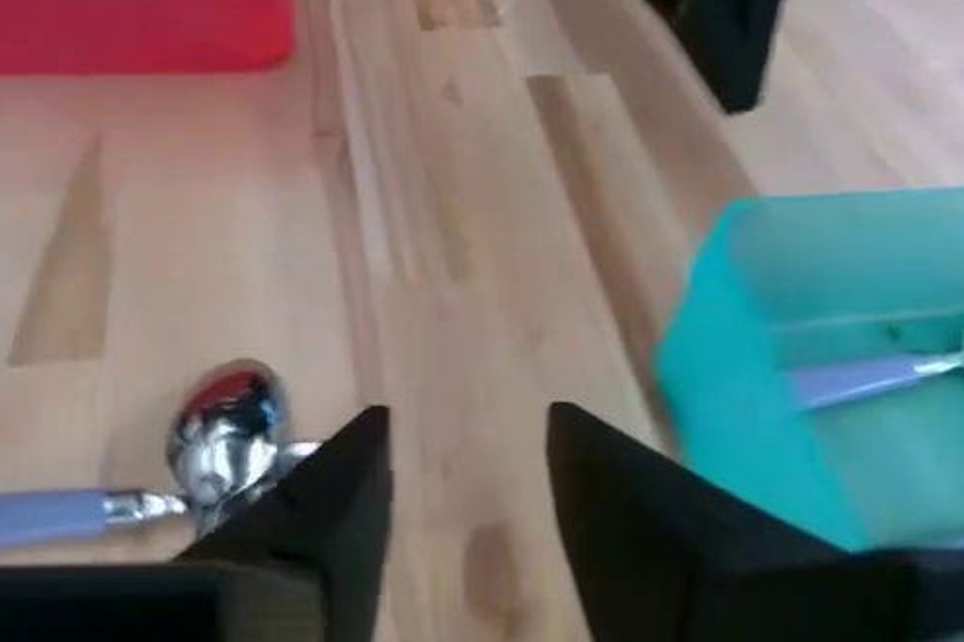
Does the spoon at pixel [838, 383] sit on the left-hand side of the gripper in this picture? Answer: Nope.
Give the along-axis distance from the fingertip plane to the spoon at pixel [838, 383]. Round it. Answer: 10 cm.
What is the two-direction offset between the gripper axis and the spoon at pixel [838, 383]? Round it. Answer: Right by 14 cm; down by 4 cm.
